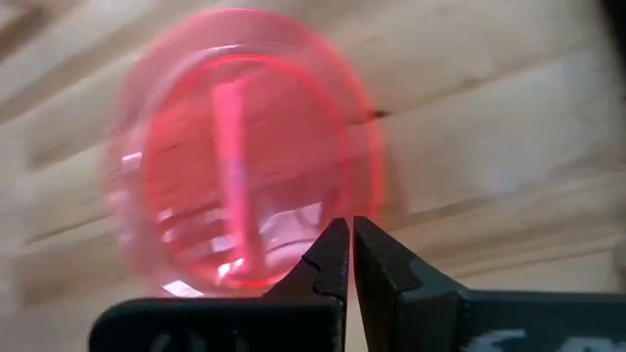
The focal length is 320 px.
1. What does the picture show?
A blurry view of a see-through pink round dish with a bright pink stick-like object in it, on a wooden surface, with black gripper jaws in front.
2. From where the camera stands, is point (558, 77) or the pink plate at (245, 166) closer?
Looks like point (558, 77).
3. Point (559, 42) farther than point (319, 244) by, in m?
0.038 m behind.
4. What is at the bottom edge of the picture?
It is a black gripper with two pointed jaws.
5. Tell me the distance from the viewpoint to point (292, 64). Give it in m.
Its depth is about 0.156 m.
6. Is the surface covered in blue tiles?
No, the surface looks like pale wood.
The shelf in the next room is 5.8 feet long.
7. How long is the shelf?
The shelf is 5.8 feet long.
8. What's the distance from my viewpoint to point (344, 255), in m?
I'd estimate 0.076 m.
